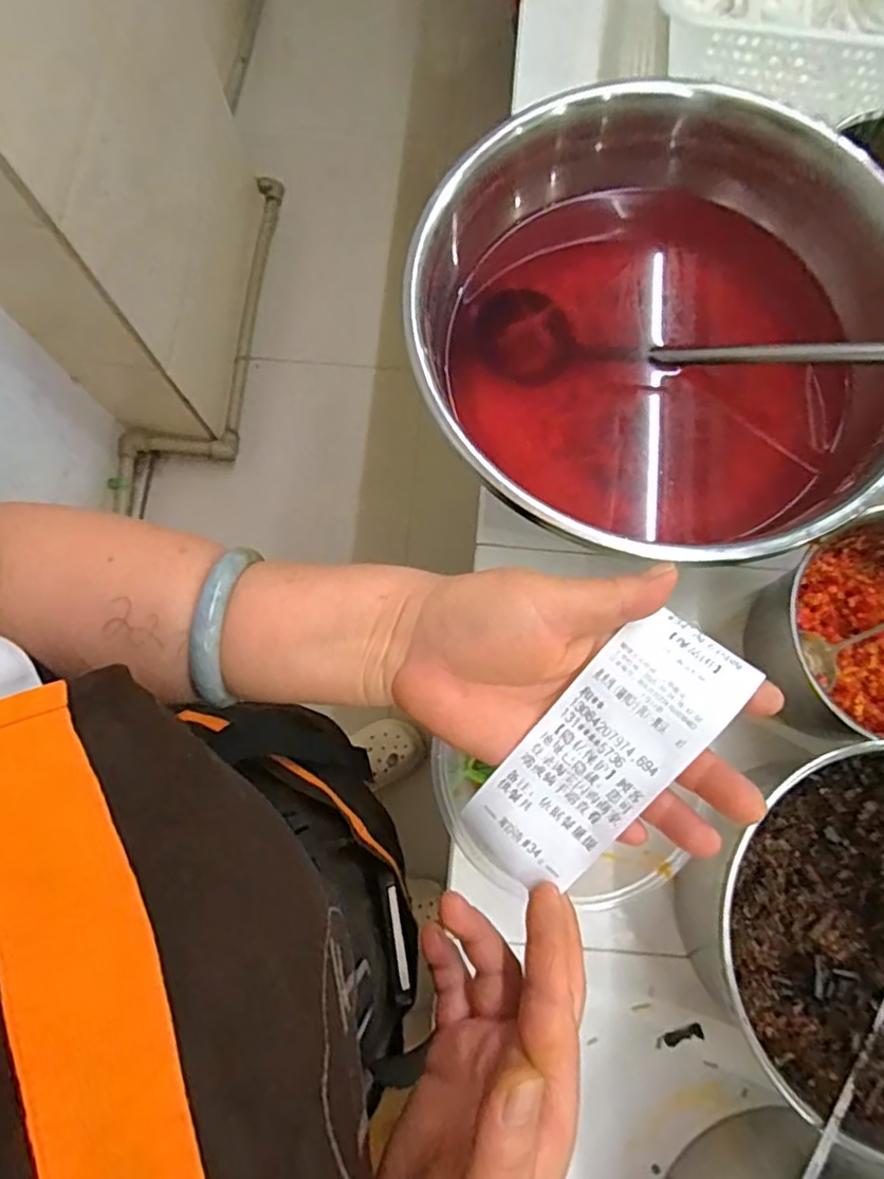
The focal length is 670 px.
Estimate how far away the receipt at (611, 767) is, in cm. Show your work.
Endpoints: (708, 635), (499, 873)
Real span ≈ 13.4 cm
Span in pixels = sqrt((708 - 499)^2 + (873 - 635)^2) = 317 px
Depth = focal length * real span / span in pixels = 670 * 13.4 / 317 = 28.3 cm
